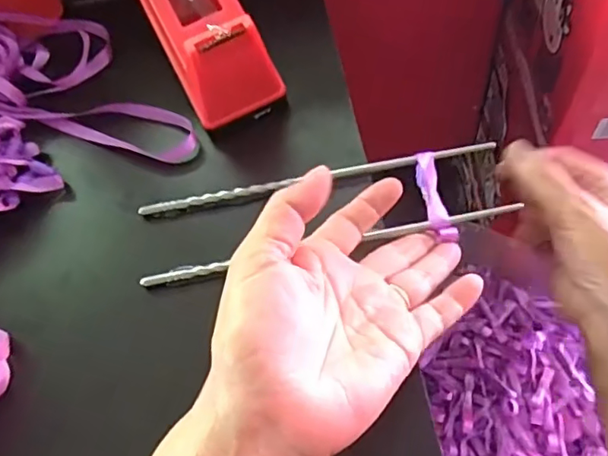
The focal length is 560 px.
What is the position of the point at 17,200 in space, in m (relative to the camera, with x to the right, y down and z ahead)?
(-0.189, -0.018, 0.371)

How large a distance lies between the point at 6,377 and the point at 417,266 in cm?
23.3

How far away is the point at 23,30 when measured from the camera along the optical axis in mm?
435

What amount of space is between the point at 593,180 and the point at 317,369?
8.77 inches

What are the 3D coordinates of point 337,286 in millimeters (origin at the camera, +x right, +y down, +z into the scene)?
(15, 27, 257)

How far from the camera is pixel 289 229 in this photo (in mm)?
241

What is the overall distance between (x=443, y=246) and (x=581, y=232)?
0.079 meters

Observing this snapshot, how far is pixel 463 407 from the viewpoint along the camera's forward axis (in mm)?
644

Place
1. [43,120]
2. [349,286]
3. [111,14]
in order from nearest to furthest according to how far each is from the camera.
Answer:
1. [349,286]
2. [43,120]
3. [111,14]

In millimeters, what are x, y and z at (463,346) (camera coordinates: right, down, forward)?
(198, 147, 694)

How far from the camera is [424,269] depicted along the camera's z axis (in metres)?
0.291

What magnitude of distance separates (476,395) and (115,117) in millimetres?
496

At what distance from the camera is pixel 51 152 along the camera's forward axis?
15.73 inches

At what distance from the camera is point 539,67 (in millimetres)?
536

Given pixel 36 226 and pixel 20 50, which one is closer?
pixel 36 226

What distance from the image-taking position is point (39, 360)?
0.326 m

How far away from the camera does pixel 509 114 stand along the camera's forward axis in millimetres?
660

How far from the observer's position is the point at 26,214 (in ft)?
1.234

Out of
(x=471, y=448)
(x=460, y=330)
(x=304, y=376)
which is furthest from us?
(x=460, y=330)

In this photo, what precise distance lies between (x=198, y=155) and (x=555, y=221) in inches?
9.04

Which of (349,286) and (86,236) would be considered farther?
(86,236)

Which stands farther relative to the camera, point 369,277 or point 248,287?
point 369,277

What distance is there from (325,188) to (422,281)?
2.90 inches
